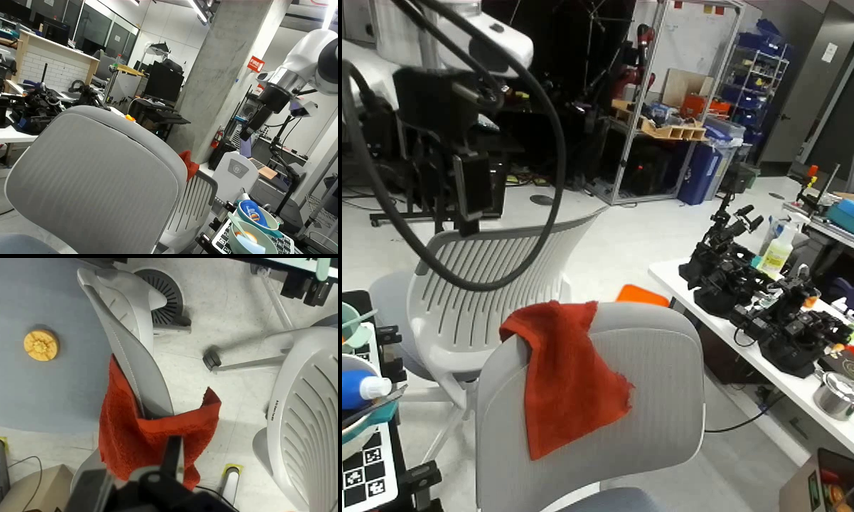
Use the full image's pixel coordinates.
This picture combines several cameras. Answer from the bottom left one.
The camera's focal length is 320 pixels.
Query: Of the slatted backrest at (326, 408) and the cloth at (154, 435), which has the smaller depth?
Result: Going with the cloth.
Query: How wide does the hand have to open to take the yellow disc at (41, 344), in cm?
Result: About 7.8 cm across.
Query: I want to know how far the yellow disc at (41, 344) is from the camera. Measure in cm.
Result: About 72.9 cm from the camera.
